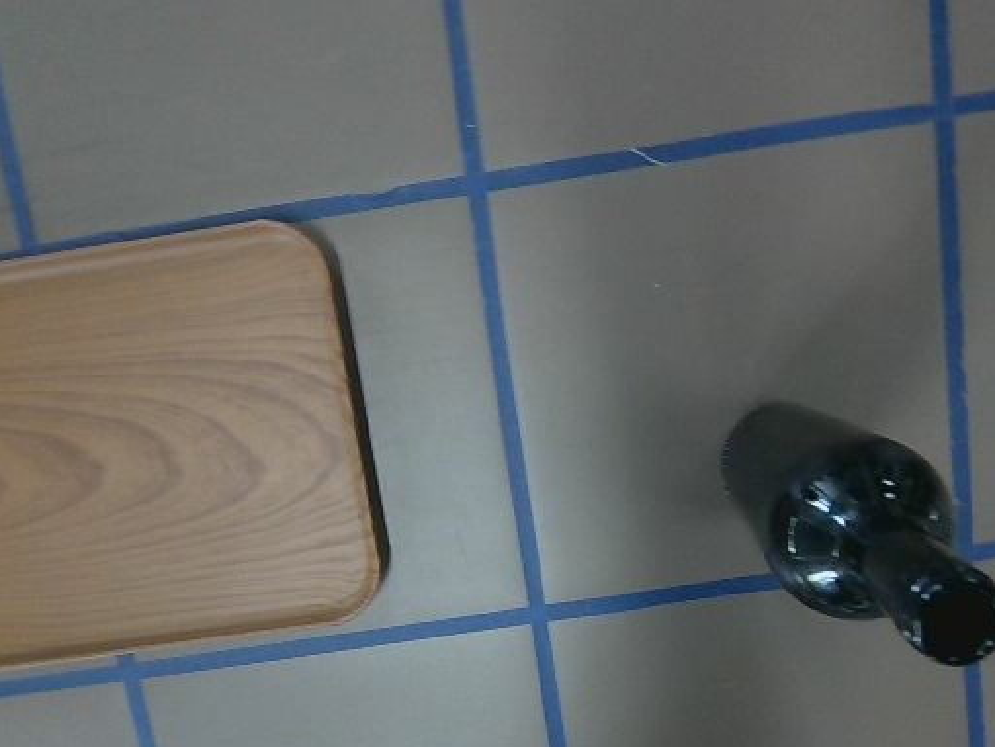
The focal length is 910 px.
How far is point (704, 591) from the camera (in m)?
0.517
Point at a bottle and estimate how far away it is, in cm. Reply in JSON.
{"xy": [849, 513], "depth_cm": 33.3}
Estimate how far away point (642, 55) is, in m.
0.463
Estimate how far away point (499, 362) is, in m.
0.494
